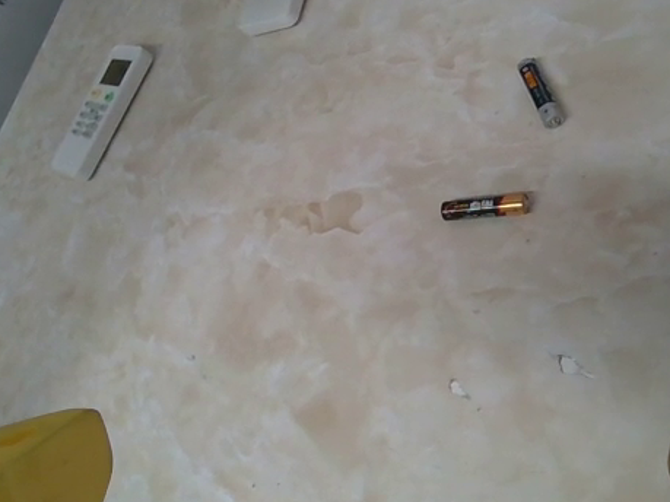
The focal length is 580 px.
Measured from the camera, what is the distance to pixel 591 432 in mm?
222

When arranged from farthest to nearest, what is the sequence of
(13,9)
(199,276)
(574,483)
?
(13,9) > (199,276) > (574,483)

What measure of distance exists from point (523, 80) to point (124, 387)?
1.034 ft

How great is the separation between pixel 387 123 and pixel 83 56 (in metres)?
0.43

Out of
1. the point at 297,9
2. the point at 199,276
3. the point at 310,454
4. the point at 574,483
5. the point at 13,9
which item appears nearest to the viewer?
the point at 574,483

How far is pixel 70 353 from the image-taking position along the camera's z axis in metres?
0.45

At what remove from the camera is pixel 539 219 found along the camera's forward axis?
0.26 meters

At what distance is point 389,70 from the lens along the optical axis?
353mm

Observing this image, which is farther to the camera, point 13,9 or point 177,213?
point 13,9

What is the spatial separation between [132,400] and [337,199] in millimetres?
189

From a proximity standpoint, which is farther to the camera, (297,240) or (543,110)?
(297,240)

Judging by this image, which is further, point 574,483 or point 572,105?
point 572,105

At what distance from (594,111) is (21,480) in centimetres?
26.7

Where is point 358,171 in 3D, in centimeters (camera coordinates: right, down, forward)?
(1.4, -4.7, 34.0)

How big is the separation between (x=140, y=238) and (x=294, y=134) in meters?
0.15

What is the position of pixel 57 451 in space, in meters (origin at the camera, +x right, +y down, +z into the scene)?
(-0.039, 0.028, 0.086)

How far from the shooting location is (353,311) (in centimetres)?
30.9

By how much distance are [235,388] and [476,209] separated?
6.76 inches

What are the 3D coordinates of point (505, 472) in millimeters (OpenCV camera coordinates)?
(71, 92, 238)

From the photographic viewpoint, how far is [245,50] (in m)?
0.45

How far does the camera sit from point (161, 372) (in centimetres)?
38.0

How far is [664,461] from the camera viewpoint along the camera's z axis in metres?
0.20

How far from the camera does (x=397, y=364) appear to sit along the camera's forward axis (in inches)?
11.16
